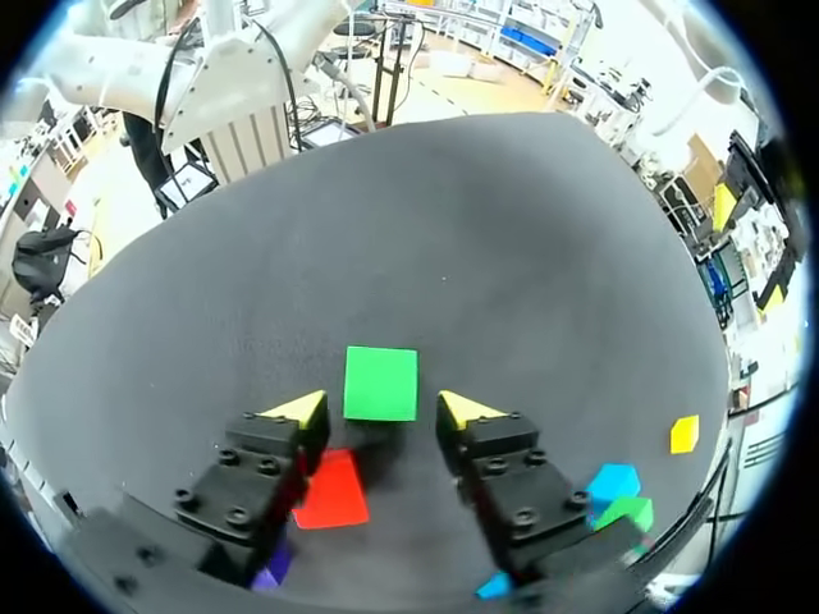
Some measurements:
**Question:** Planning a pinch grasp on the small green cube near (381, 374): how wide is it? Report lengths in centimeters.
**Answer:** 2.9 cm

